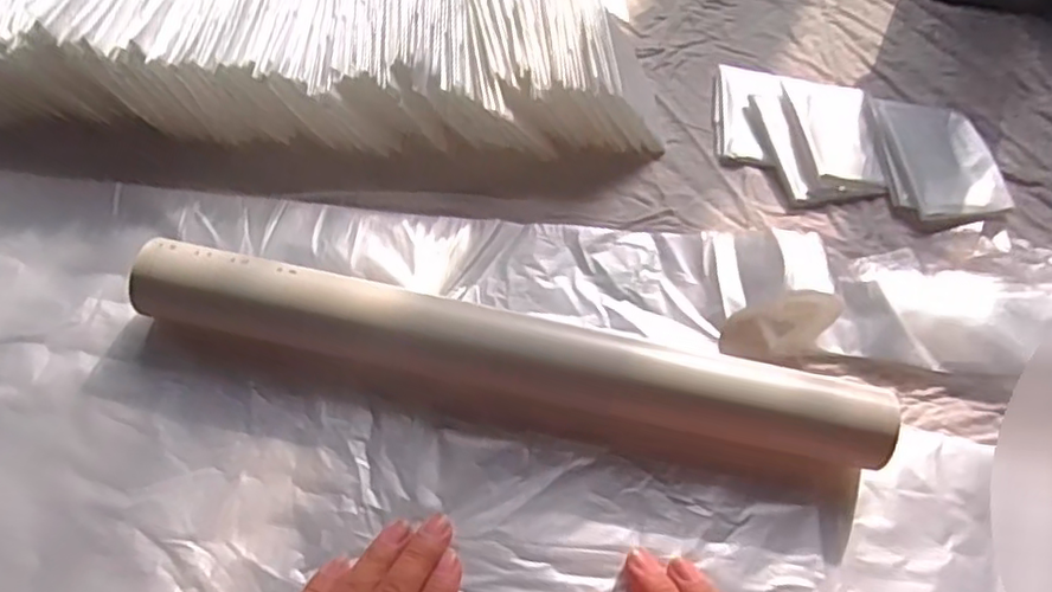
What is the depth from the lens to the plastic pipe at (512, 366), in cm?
36.0
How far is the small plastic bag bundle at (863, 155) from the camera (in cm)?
47.7
